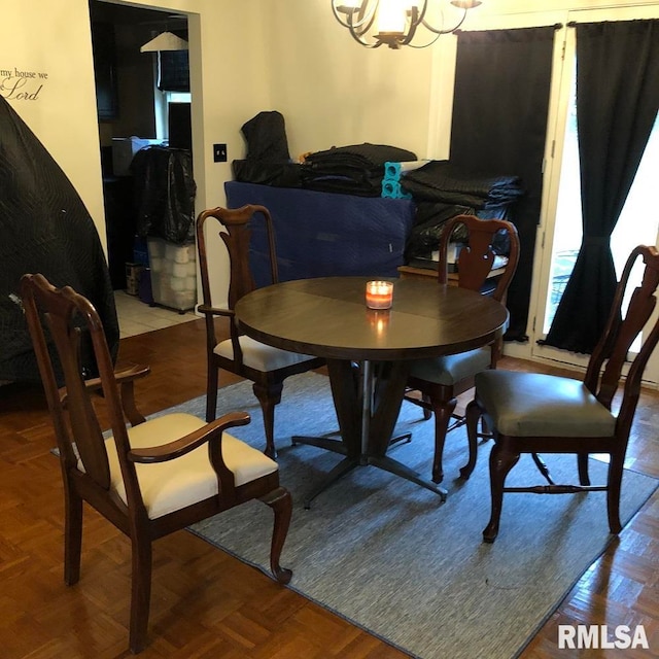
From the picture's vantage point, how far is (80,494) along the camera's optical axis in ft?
6.35

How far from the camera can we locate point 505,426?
2150mm

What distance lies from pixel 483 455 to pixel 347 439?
66 centimetres

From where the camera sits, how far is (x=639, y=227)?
3.51m

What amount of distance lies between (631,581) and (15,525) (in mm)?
2051

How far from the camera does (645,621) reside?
1.92m

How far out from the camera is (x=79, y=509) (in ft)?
6.53

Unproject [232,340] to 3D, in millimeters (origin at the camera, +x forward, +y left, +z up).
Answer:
(2740, 398, -44)

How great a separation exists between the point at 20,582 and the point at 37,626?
23 centimetres

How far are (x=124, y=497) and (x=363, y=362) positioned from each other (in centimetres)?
108

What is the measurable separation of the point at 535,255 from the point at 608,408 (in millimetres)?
1753

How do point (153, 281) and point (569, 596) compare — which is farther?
point (153, 281)

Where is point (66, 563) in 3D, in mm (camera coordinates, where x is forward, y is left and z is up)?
(2027, 796, -709)

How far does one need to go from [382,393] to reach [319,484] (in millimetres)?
419

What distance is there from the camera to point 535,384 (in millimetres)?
2367

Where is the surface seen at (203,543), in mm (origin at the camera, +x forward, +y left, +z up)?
(2254, 424, -719)

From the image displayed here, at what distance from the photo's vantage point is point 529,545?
2.25 m

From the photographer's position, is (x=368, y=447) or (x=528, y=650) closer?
(x=528, y=650)

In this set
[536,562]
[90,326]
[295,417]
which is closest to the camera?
[90,326]

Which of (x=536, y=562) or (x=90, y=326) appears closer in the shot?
(x=90, y=326)

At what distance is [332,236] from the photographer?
4.16 m

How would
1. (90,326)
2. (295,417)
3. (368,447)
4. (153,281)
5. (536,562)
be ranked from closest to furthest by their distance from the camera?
1. (90,326)
2. (536,562)
3. (368,447)
4. (295,417)
5. (153,281)

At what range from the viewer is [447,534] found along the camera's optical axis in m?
2.31
